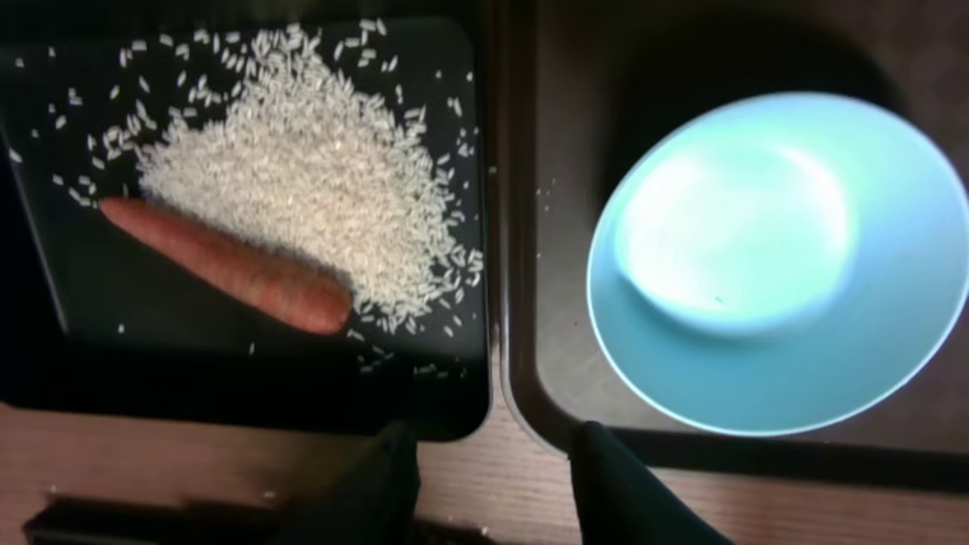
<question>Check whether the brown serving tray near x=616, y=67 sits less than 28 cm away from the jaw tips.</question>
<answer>yes</answer>
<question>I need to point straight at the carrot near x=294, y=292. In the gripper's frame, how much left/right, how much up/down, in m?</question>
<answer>left 0.086 and down 0.032</answer>
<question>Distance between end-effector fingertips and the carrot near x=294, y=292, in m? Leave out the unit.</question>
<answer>0.153</answer>
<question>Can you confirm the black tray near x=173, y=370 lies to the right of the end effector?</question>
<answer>no</answer>
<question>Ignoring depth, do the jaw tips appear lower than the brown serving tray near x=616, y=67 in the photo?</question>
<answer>yes</answer>
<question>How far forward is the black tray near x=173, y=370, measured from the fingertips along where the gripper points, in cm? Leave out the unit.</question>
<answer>15.1</answer>
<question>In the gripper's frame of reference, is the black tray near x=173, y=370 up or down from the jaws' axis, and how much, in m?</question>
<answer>down 0.098</answer>
